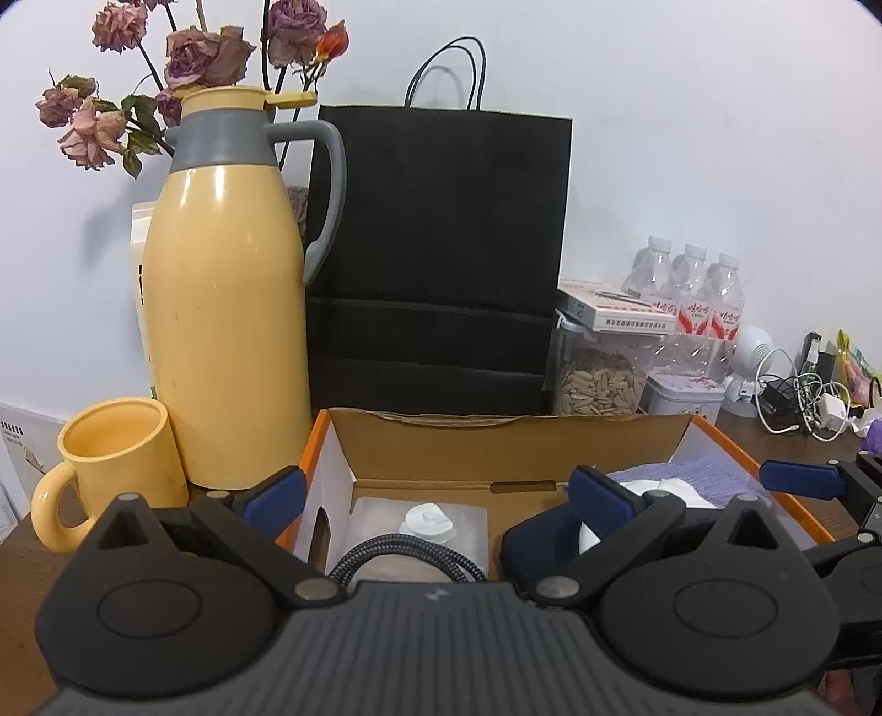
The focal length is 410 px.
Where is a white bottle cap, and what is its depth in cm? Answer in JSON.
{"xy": [427, 520], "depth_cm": 21.8}
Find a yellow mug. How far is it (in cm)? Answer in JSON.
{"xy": [93, 448], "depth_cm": 23.4}
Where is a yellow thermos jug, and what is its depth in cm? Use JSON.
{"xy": [225, 277], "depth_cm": 24.6}
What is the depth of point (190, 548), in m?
0.079
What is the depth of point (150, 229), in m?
0.236
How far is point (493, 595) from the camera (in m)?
0.058
